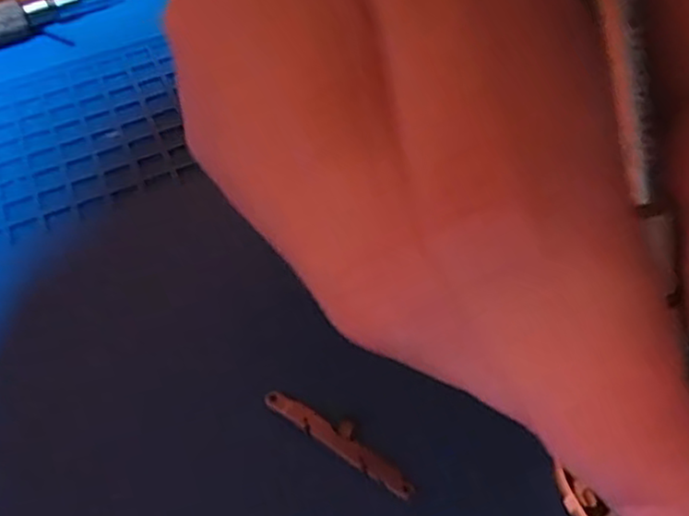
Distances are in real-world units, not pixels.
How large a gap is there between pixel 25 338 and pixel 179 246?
37 mm

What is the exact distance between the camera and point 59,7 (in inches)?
8.64

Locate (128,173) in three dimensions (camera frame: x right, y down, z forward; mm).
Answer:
(-53, -21, 178)

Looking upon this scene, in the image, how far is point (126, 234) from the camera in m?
0.17

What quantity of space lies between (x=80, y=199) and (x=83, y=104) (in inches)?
1.47

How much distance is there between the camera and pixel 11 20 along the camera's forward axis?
0.21m

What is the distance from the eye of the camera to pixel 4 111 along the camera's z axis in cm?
19.7

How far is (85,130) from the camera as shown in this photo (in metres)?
0.19

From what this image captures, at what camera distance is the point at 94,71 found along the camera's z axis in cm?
20.6

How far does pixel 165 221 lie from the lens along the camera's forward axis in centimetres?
16.8

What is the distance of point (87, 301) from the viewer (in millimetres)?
159

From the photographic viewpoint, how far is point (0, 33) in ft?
0.70

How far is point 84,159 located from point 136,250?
1.34 inches

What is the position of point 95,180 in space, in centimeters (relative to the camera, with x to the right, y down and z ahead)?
(-6.1, -1.9, 17.6)

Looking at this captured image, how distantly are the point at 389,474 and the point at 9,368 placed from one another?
0.08 meters

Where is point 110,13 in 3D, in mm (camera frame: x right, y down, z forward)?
(-73, -76, 223)
